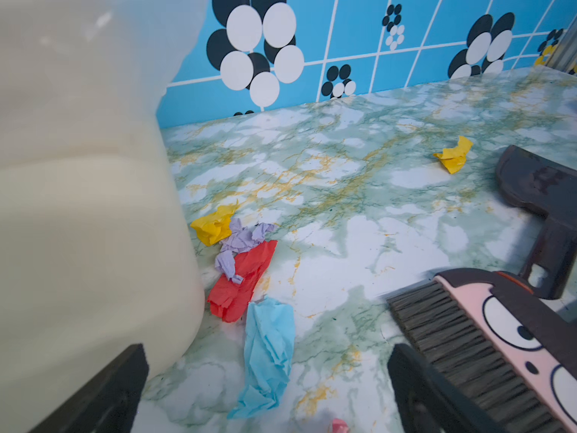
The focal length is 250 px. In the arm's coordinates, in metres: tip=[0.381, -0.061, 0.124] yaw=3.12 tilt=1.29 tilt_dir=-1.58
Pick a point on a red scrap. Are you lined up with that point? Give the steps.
Red scrap: pixel (229, 297)
Spot straight below the gripper: (269, 423)
Offset right in the image ~ -0.033 m
Offset up in the image ~ 0.077 m
Image right, in the arm's axes = (cos(yaw), sin(yaw)) = (cos(3.12), sin(3.12)) = (-1.000, 0.022)
Image up, in the arm's axes = (-sin(yaw), cos(yaw)) = (-0.022, -1.000)
Move = offset right * image right + offset up * image up = -0.033 * (-1.000, 0.022) + 0.077 * (-0.022, -1.000) = (0.031, -0.078) m
New position = tip + move = (0.381, -0.061) + (0.031, -0.078) = (0.412, -0.139) m
Distance to move = sqrt(0.031**2 + (-0.078)**2) = 0.084 m
Lined up (within 0.02 m)? 0.084 >= 0.02, so no
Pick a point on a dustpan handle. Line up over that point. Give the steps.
Dustpan handle: pixel (559, 239)
Spot straight below the gripper: (269, 423)
Offset right in the image ~ 0.295 m
Offset up in the image ~ 0.131 m
Image right, in the arm's axes = (cos(yaw), sin(yaw)) = (cos(3.12), sin(3.12)) = (-1.000, 0.022)
Image up, in the arm's axes = (-sin(yaw), cos(yaw)) = (-0.022, -1.000)
Move = offset right * image right + offset up * image up = 0.295 * (-1.000, 0.022) + 0.131 * (-0.022, -1.000) = (-0.298, -0.125) m
New position = tip + move = (0.381, -0.061) + (-0.298, -0.125) = (0.083, -0.186) m
Distance to move = sqrt((-0.298)**2 + (-0.125)**2) = 0.323 m
Lined up before moving (within 0.02 m)? 0.323 >= 0.02, so no
